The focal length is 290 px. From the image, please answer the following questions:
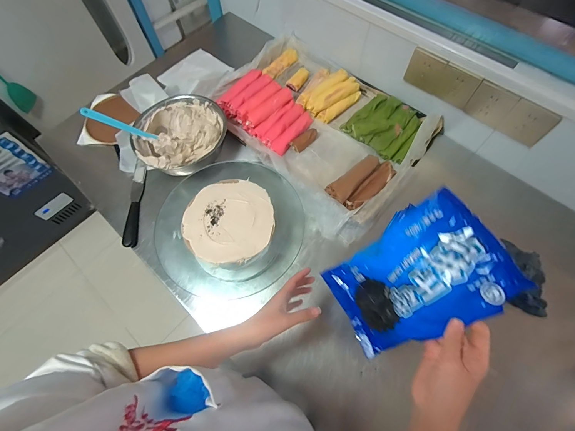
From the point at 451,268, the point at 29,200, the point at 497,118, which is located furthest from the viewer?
the point at 29,200

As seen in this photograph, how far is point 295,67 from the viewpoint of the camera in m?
0.942

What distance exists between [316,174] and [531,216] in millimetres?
690

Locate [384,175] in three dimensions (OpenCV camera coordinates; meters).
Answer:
(0.244, -0.101, 0.732)

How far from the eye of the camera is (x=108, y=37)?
157.6 centimetres

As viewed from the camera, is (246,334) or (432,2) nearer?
(246,334)

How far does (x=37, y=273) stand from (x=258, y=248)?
1502 mm

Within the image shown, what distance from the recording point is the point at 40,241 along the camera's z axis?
142.6 cm

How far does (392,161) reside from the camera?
2.516ft

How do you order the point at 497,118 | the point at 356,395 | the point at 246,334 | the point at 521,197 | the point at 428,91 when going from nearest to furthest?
the point at 246,334, the point at 356,395, the point at 497,118, the point at 428,91, the point at 521,197

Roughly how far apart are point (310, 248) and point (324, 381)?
27.9 cm

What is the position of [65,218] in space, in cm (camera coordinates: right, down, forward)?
(-110.6, 1.6, 144.6)

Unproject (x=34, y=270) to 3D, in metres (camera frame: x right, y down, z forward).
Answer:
(-1.281, 0.278, 1.470)

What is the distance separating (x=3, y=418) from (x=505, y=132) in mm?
930

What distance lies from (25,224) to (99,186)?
0.840 m

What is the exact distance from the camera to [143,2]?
1.679 m

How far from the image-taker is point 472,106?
70.9 centimetres

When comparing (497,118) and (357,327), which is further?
(497,118)

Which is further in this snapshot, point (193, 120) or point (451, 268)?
point (193, 120)

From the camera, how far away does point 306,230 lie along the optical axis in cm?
73.0

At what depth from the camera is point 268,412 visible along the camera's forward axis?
0.320m

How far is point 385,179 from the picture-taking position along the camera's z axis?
0.728m

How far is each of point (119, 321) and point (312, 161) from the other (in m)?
1.357
